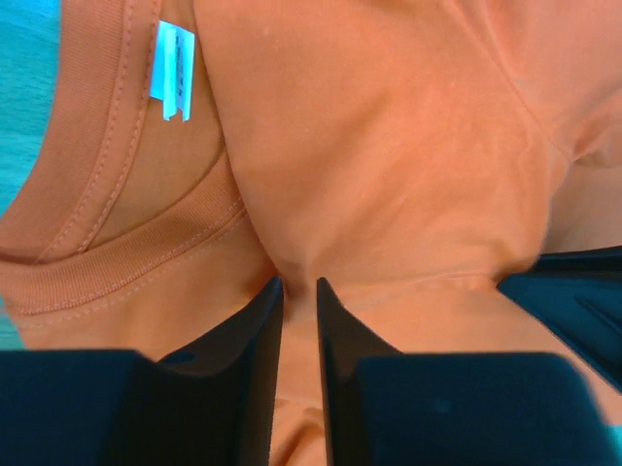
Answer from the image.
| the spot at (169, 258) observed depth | 16 cm. |
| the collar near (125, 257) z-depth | 15 cm. |
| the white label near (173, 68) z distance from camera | 13 cm. |
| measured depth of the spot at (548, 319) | 20 cm. |
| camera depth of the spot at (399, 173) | 18 cm. |
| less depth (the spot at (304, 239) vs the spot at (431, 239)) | The spot at (304, 239). |
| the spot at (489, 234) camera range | 21 cm. |
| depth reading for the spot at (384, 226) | 18 cm. |
